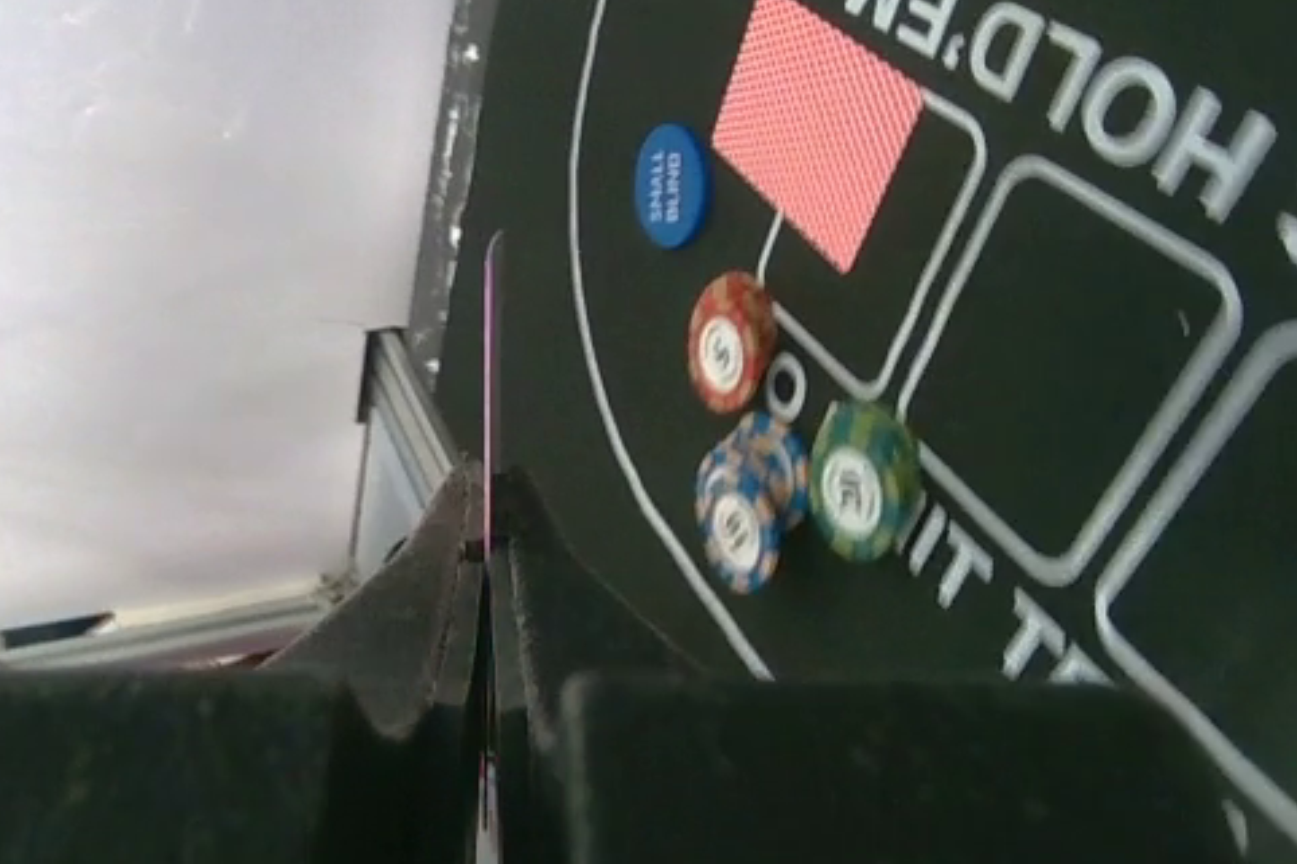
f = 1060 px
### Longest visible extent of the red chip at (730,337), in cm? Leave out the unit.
5.0

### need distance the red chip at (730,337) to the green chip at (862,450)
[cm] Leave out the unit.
6.8

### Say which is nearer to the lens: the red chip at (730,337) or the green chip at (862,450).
green chip

